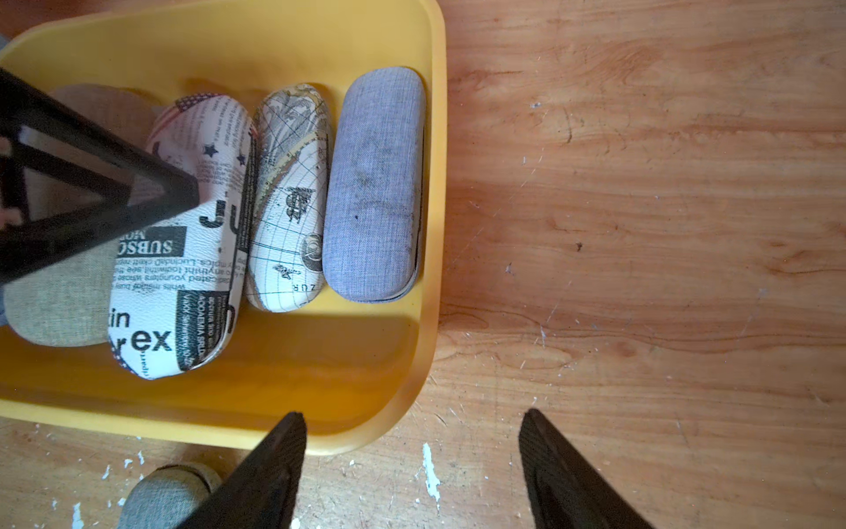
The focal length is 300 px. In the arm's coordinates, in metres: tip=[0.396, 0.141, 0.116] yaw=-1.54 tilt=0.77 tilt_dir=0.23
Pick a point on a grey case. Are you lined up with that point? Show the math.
Grey case: at (371, 230)
Going straight down, the gripper lands at: (444, 391)
Error right in the image ≈ -0.038 m
Error up in the image ≈ 0.087 m
Image right, in the arm's axes = (cos(yaw), sin(yaw)) = (cos(-1.54), sin(-1.54)) = (0.031, -1.000)
Image up, in the arm's axes = (-sin(yaw), cos(yaw)) = (1.000, 0.031)
Move = error right · image right + error up · image up = -0.038 · (0.031, -1.000) + 0.087 · (1.000, 0.031) = (0.086, 0.041) m
New position = tip + move = (0.396, 0.141) + (0.086, 0.041) = (0.482, 0.182) m
Length of the move = √(0.086² + 0.041²) = 0.095 m
Lined up (within 0.02 m)? 0.095 ≥ 0.02, so no
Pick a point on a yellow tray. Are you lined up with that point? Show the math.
Yellow tray: at (336, 360)
Going straight down, the gripper lands at: (444, 391)
Error right in the image ≈ -0.074 m
Error up in the image ≈ 0.015 m
Image right, in the arm's axes = (cos(yaw), sin(yaw)) = (cos(-1.54), sin(-1.54)) = (0.031, -1.000)
Image up, in the arm's axes = (-sin(yaw), cos(yaw)) = (1.000, 0.031)
Move = error right · image right + error up · image up = -0.074 · (0.031, -1.000) + 0.015 · (1.000, 0.031) = (0.013, 0.074) m
New position = tip + move = (0.396, 0.141) + (0.013, 0.074) = (0.409, 0.215) m
Length of the move = √(0.013² + 0.074²) = 0.075 m
Lined up (within 0.02 m)? 0.075 ≥ 0.02, so no
